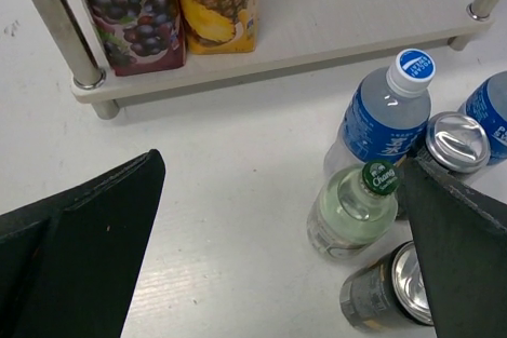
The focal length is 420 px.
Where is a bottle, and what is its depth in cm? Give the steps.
Pixel: (355, 208)
Edge pixels: (328, 181), (382, 234)
Size in pixels = √((382 − 328)² + (234 − 181)²) = 76 px
Physical size ≈ 5.9 cm
Depth = focal length × physical size ÷ size in pixels = 420 × 5.9 ÷ 76 = 32.6 cm
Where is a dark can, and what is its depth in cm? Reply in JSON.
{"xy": [381, 296], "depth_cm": 30.0}
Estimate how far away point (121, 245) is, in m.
0.116
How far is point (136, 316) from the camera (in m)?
0.382
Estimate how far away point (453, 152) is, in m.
0.334
